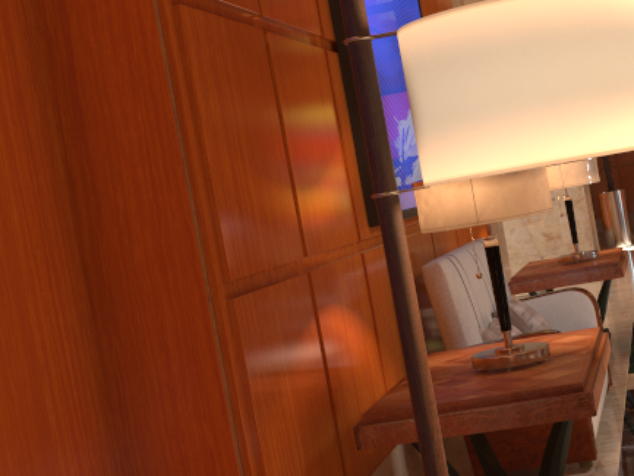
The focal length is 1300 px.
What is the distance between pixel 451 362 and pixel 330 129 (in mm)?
982

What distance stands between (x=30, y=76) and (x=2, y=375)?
2.71 ft

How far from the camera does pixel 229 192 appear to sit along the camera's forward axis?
3635mm

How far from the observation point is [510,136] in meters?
1.44

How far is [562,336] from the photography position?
484 cm

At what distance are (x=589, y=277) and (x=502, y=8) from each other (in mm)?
6586

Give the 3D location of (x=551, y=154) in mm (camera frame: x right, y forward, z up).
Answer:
(262, 1433, 93)

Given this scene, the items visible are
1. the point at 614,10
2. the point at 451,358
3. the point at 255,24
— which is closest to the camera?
the point at 614,10

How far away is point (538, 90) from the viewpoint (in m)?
1.43

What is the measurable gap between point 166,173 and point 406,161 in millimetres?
2638

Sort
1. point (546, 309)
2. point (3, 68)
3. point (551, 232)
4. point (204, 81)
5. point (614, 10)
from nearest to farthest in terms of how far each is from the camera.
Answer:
point (614, 10) < point (3, 68) < point (204, 81) < point (546, 309) < point (551, 232)

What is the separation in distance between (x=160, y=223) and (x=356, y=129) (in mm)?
1871

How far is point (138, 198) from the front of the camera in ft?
11.5

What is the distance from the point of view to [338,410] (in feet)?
14.3

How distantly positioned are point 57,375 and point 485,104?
2090 mm

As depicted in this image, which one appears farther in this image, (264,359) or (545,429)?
(545,429)

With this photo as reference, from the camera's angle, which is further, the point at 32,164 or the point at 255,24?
the point at 255,24

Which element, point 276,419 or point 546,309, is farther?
point 546,309

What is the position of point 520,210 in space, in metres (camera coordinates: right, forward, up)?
(0.65, 4.11, 0.09)

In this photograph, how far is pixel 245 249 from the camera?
3684 mm

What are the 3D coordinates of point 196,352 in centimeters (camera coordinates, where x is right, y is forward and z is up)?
(-31, 348, -30)

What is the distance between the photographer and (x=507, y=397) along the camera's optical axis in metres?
3.80

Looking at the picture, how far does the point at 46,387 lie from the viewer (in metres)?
3.24
